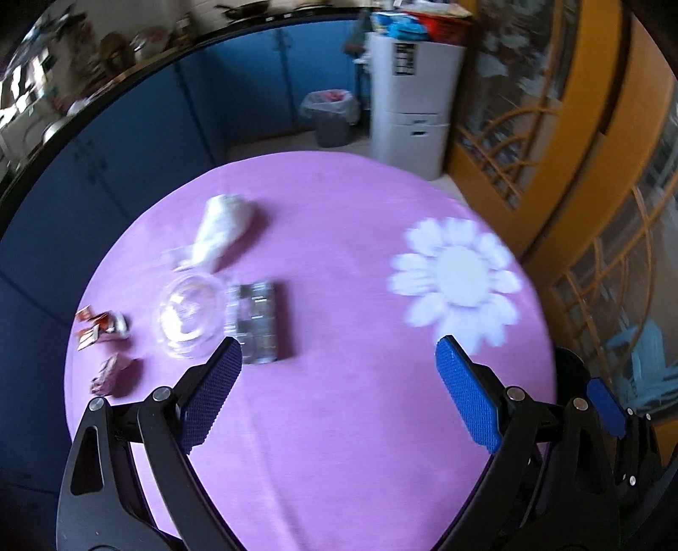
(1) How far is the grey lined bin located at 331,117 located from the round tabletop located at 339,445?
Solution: 143.6 cm
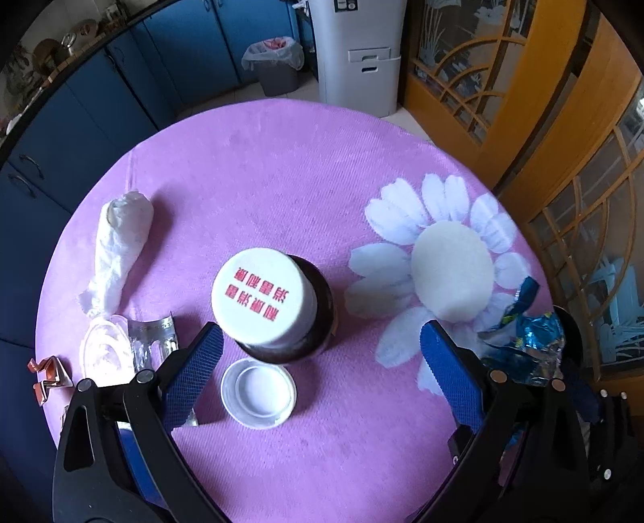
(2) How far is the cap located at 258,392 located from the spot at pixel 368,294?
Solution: 8.2 cm
